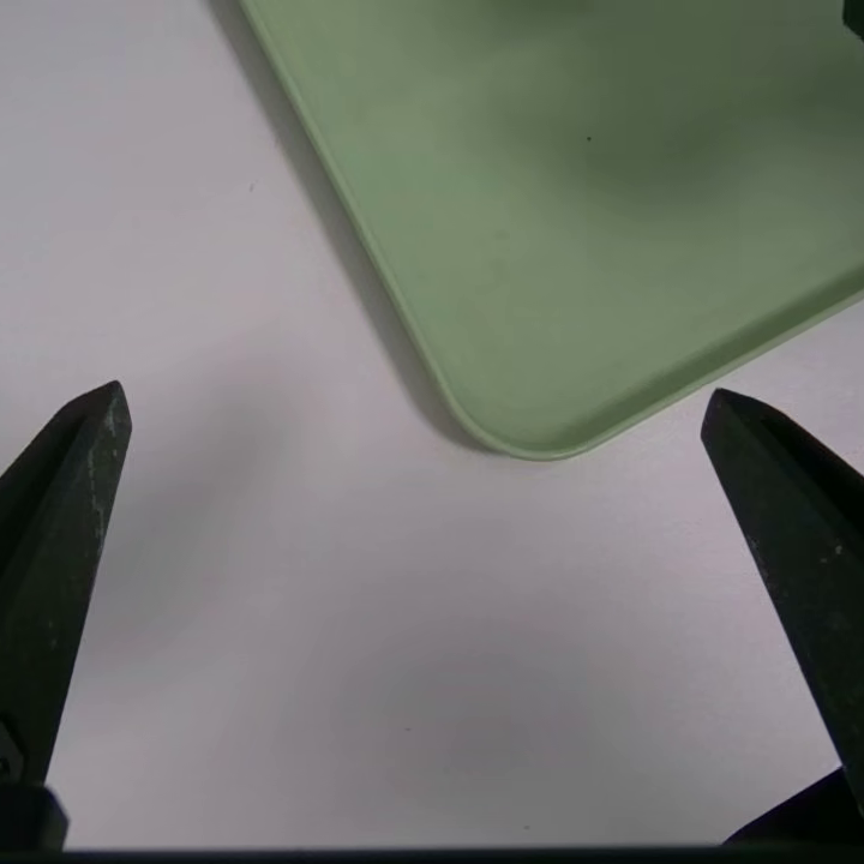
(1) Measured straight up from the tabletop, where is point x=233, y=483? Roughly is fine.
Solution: about 0 centimeters
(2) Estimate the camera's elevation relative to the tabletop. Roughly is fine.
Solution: about 24 centimeters
